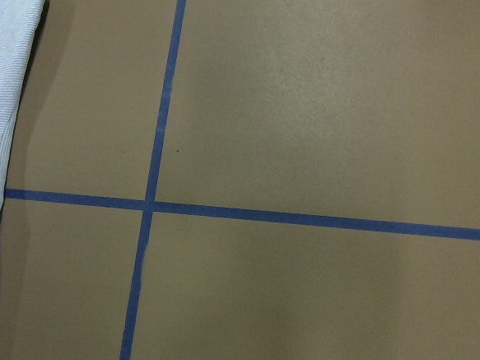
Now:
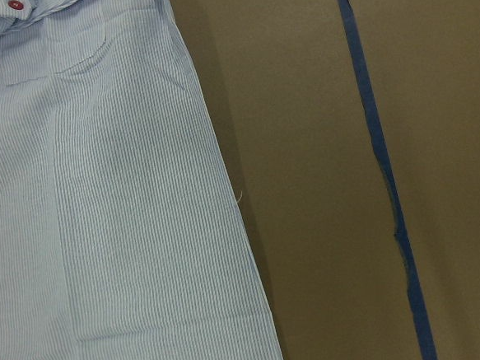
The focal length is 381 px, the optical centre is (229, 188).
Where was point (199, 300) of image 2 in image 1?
out of view
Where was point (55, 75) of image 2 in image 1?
out of view
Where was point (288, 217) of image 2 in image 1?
out of view
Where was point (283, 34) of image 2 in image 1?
[81, 280]
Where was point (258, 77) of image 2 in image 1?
[47, 312]
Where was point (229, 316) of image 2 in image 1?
out of view
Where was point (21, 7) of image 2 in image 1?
out of view
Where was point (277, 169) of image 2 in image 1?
out of view
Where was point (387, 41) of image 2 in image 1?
[157, 322]
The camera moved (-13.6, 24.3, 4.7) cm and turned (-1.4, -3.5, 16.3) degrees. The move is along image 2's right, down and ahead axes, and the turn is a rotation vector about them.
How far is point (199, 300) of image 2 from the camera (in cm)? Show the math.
In image 1: out of view, so can't triangulate
Depth ~ 30.3 cm
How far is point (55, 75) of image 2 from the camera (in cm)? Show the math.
In image 1: out of view, so can't triangulate
Depth ~ 35.8 cm
